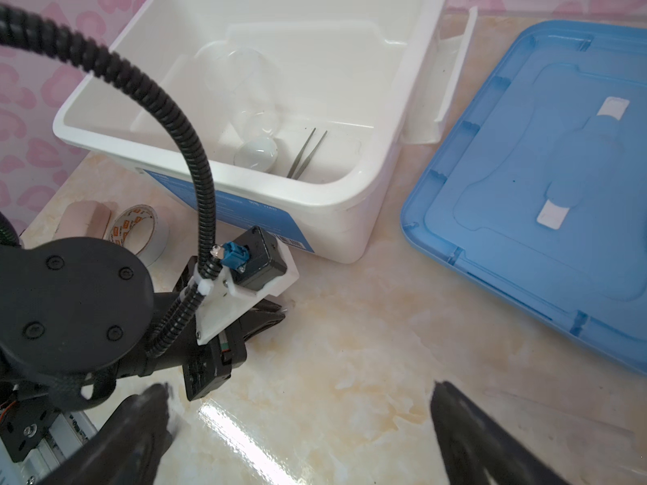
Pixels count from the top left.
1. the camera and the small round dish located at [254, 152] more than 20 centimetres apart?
Yes
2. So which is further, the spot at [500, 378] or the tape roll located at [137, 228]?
The tape roll located at [137, 228]
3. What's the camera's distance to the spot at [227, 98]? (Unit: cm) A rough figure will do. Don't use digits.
Forty centimetres
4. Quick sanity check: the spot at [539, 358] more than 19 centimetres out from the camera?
Yes
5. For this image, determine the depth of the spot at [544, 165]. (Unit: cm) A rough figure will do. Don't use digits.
Thirty-one centimetres
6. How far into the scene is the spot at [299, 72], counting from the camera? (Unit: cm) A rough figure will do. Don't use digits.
Thirty-five centimetres
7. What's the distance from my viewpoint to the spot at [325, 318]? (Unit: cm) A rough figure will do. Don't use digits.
Twenty-nine centimetres
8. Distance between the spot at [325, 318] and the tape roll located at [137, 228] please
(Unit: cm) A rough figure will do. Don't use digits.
Thirty-three centimetres
